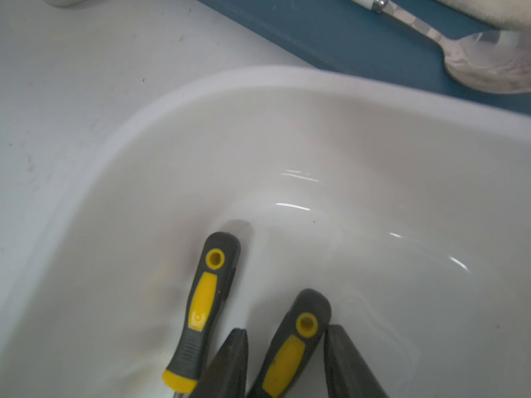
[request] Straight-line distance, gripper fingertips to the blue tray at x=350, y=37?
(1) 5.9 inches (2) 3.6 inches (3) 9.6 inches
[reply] (1)
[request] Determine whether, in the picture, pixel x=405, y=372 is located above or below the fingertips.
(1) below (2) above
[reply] (1)
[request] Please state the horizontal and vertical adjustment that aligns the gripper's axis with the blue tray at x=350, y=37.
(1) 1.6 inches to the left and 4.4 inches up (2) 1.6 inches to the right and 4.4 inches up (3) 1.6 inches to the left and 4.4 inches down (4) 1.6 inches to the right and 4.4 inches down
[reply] (2)
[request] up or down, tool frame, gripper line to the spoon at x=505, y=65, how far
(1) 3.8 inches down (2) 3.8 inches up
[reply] (2)
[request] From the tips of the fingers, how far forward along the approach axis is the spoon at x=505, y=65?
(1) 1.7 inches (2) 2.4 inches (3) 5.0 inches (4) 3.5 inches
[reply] (2)
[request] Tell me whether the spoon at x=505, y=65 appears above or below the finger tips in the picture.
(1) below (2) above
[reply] (2)
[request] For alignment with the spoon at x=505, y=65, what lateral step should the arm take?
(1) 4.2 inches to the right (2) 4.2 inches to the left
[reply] (1)
